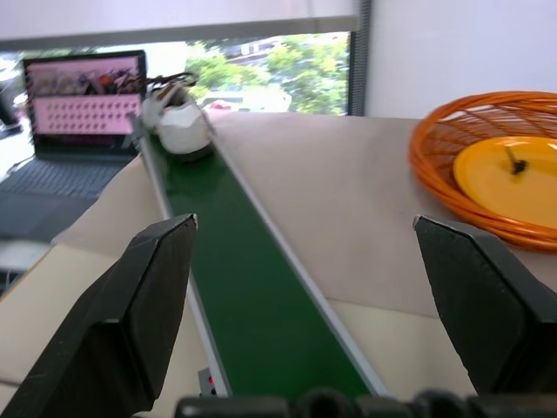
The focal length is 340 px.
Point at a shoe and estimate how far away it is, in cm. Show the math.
Position in the image: (171, 112)
Opposite edges: (154, 91), (201, 156)
Apparent size = √((201 − 154)² + (156 − 91)²) = 80 px
Actual size ≈ 10.6 cm
Depth = focal length × actual size ÷ apparent size = 340 × 10.6 ÷ 80 = 45.0 cm
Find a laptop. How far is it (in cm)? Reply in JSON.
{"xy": [82, 95], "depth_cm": 78.0}
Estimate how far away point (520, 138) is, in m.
0.42
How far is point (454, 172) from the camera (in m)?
0.40
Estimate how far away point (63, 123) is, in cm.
82.8
